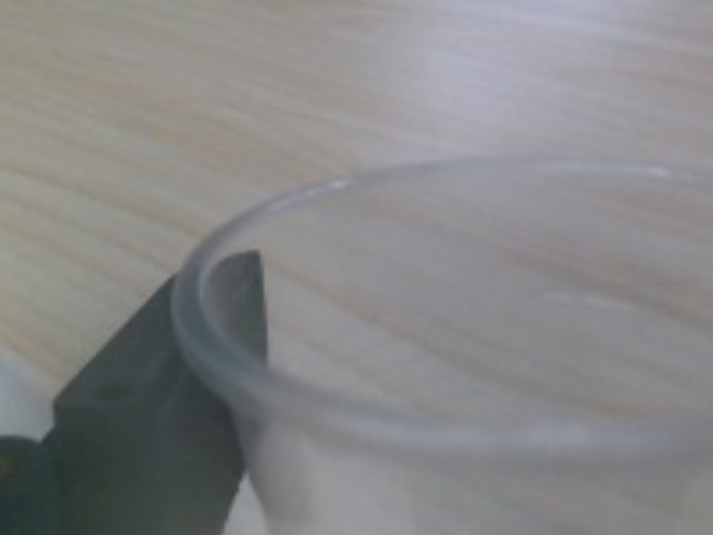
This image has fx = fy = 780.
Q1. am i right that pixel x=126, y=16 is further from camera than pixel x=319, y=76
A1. yep

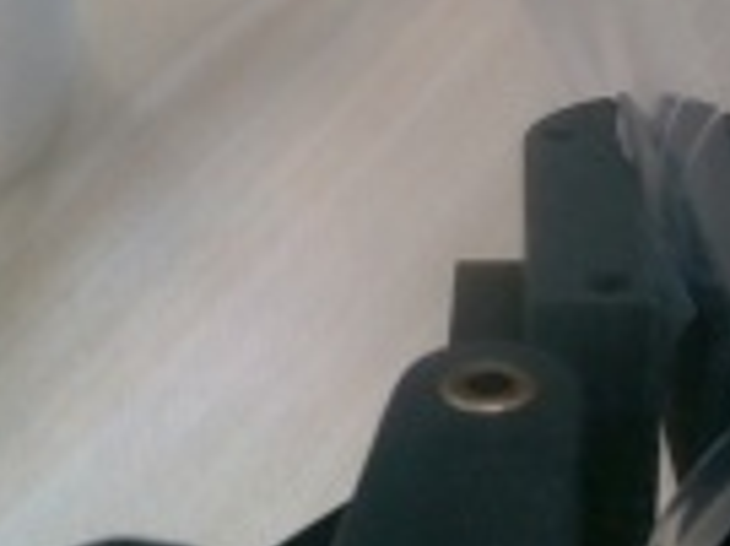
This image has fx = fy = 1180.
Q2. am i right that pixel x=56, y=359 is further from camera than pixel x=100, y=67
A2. nope

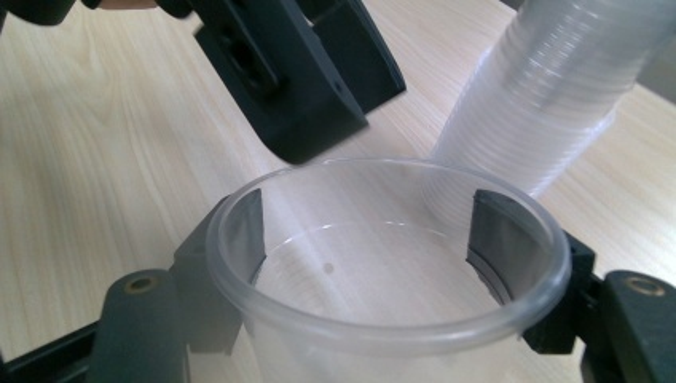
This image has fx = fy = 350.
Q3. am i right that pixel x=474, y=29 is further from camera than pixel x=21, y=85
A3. yep

